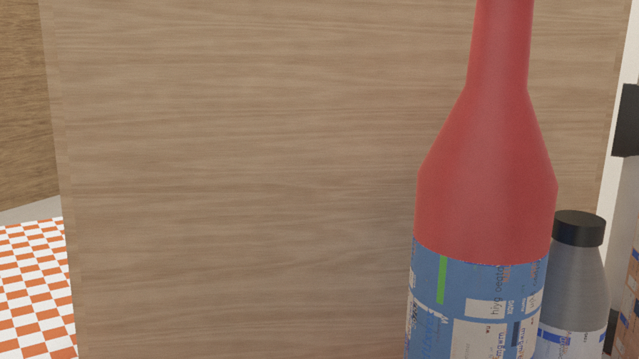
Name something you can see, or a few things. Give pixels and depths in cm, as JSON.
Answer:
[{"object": "bottle", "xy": [574, 290], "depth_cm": 33.5}]

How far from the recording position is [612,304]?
485mm

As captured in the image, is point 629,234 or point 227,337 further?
point 629,234

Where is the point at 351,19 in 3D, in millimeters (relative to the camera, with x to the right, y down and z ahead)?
(21, -105, 373)

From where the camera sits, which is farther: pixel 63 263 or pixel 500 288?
pixel 63 263

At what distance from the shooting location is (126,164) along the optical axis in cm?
37.6

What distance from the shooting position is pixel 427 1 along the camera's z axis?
1.241ft

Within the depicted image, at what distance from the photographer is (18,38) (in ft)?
8.419

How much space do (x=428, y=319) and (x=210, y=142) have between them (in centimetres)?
18.1

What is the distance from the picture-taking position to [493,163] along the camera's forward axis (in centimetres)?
28.5

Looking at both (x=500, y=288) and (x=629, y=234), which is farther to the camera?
(x=629, y=234)

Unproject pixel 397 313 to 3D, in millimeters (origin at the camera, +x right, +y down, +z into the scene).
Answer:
(61, 105, 443)

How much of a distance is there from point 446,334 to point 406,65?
0.181m

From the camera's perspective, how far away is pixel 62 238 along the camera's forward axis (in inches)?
27.41

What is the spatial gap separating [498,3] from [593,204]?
0.237 metres

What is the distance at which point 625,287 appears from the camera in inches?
16.96

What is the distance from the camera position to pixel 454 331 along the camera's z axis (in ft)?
1.011

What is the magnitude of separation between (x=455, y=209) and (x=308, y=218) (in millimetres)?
140
